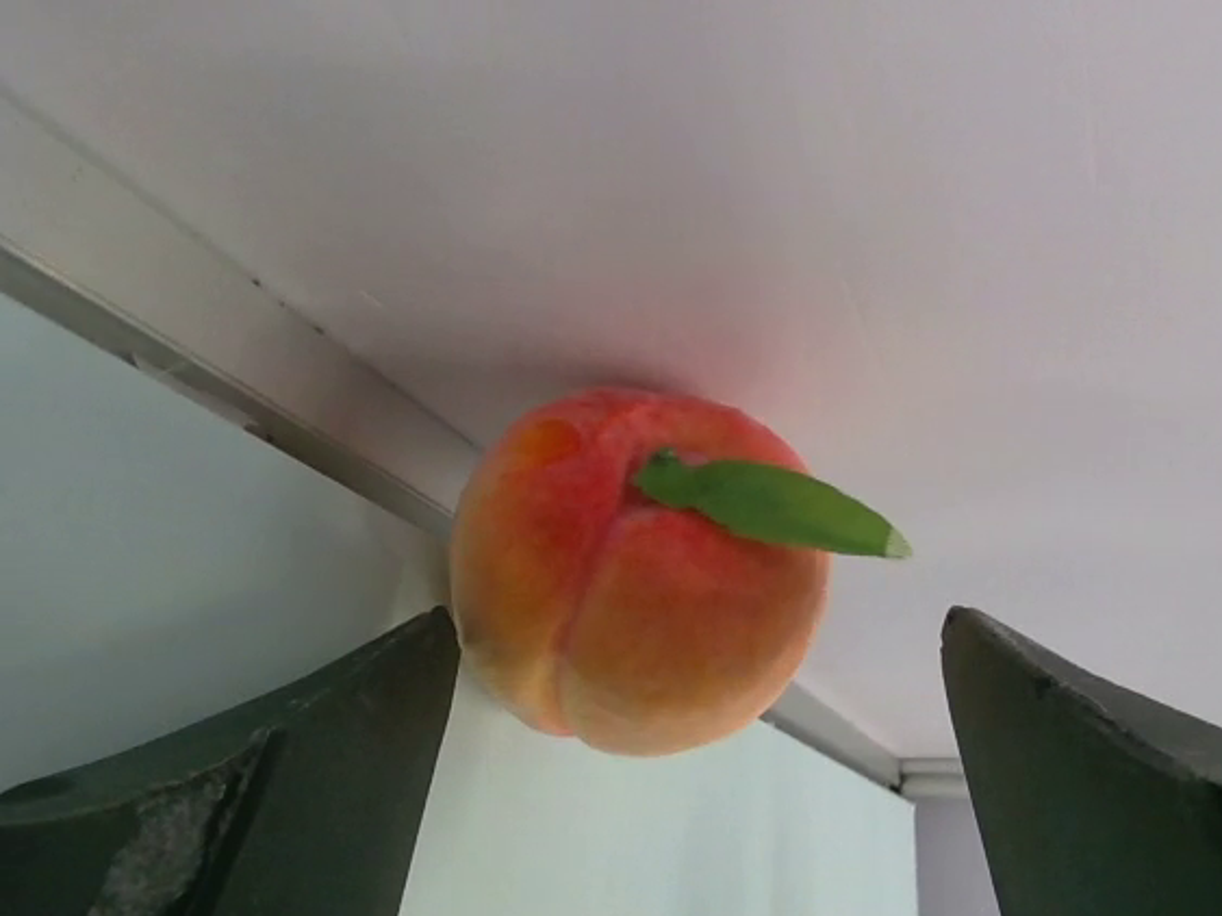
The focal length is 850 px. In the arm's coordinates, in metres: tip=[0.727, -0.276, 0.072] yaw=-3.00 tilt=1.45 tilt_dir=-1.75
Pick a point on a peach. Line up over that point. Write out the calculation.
Peach: at (630, 569)
Spot straight below the gripper: (691, 612)
Error right in the image ≈ -0.016 m
Error up in the image ≈ 0.004 m
Image right, in the arm's axes = (cos(yaw), sin(yaw)) = (cos(-3.00), sin(-3.00)) = (-0.990, -0.141)
Image up, in the arm's axes = (-sin(yaw), cos(yaw)) = (0.141, -0.990)
Move = error right × image right + error up × image up = -0.016 × (-0.990, -0.141) + 0.004 × (0.141, -0.990) = (0.016, -0.002) m
Goal = tip + move = (0.727, -0.276) + (0.016, -0.002) = (0.743, -0.278) m
Distance to move = √(0.016² + (-0.002)²) = 0.016 m
Lined up to begin with (within 0.02 m)? 0.016 < 0.02, so yes
